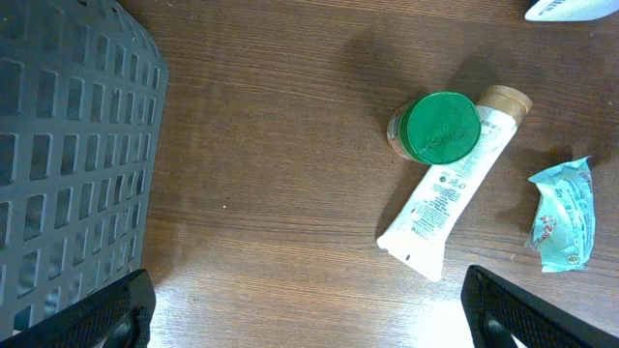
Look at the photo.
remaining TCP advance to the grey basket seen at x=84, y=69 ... 14 centimetres.
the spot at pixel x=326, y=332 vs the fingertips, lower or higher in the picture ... Lower.
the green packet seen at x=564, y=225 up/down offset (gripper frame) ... Down by 12 centimetres.
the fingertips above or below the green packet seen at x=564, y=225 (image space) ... Below.
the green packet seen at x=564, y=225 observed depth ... 32 centimetres.
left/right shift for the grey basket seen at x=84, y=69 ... Left by 15 centimetres.
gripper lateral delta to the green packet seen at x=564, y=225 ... Right by 26 centimetres.
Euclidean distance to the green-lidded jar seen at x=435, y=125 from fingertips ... 23 centimetres.
